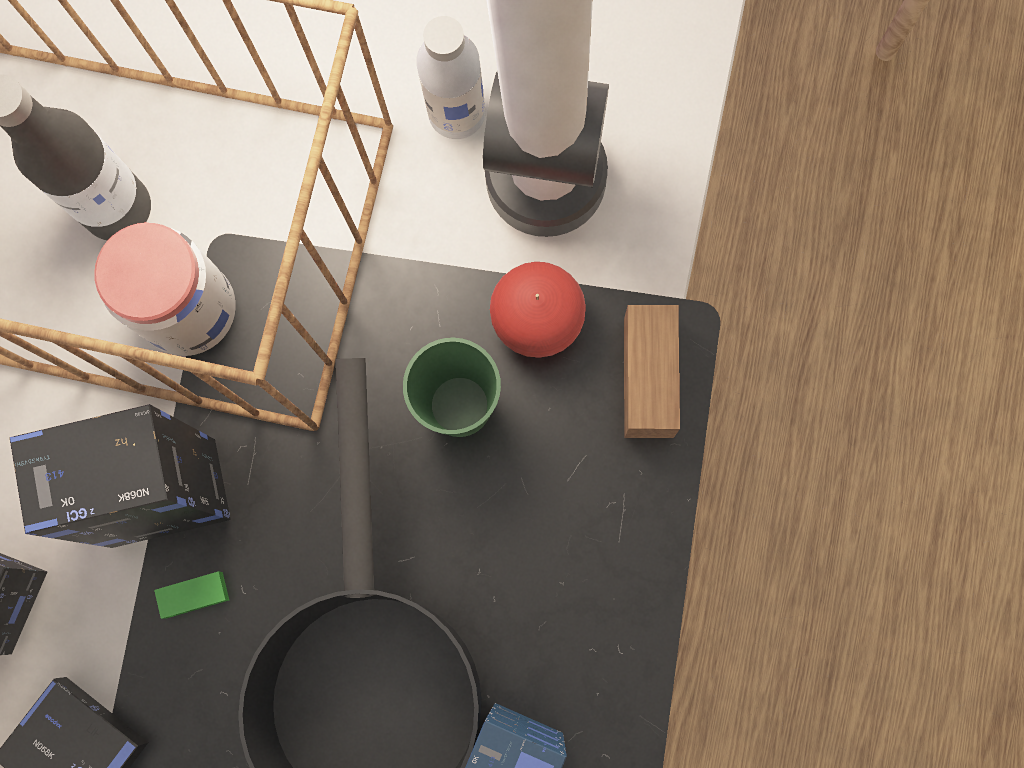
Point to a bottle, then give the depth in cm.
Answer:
(451, 79), 96.2 cm

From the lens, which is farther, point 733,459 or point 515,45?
point 733,459

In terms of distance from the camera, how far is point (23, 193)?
1071mm

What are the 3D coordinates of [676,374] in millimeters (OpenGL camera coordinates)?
(127, 7, -977)

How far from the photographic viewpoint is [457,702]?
0.98 metres

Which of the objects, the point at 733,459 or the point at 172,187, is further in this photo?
the point at 733,459

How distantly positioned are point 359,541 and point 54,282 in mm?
367

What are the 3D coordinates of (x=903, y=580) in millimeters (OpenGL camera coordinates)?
(507, -254, -1642)

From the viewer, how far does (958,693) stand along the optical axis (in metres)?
1.61

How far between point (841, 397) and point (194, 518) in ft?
3.28

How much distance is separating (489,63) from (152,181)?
0.30 m

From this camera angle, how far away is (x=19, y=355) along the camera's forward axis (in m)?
1.05

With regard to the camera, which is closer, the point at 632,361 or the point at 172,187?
the point at 632,361

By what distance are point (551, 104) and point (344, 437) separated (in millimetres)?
282

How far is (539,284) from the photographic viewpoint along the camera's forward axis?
974 millimetres

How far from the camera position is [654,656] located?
0.99 metres

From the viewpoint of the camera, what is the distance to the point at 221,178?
106.9 cm

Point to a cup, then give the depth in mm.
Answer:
(452,386), 1027 mm

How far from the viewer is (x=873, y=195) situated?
173.6cm
